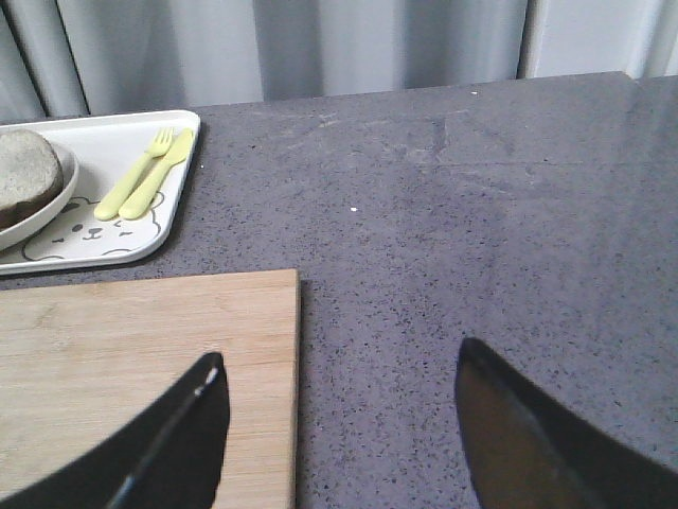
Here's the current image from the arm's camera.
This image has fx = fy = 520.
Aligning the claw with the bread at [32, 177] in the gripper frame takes 265 mm to the left and 35 mm down.
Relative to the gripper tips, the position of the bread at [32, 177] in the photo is higher.
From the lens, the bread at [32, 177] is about 451 mm away.
